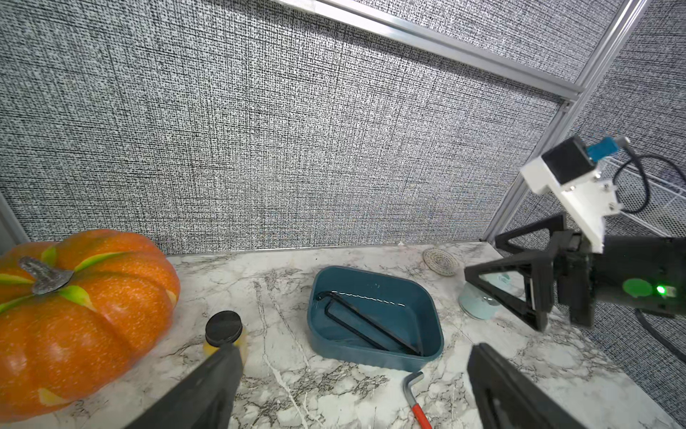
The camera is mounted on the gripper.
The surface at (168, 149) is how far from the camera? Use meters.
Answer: About 0.440 metres.
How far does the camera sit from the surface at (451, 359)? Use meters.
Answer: About 0.456 metres.
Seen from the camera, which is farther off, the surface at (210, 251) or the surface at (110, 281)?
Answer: The surface at (210, 251).
